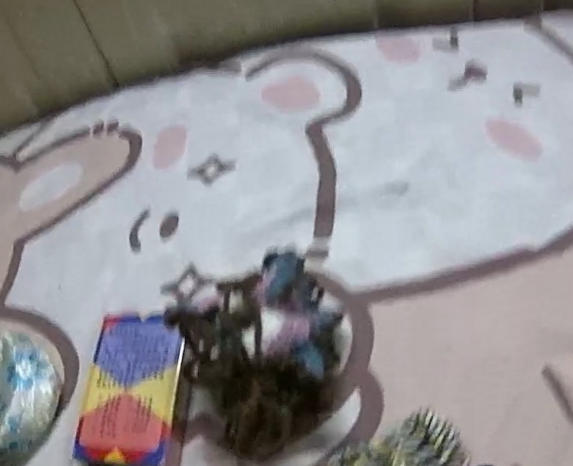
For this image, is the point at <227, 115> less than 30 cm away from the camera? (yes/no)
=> No
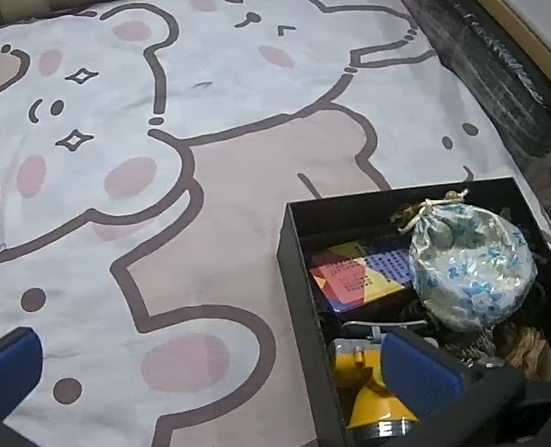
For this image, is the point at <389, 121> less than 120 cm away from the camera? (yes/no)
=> Yes
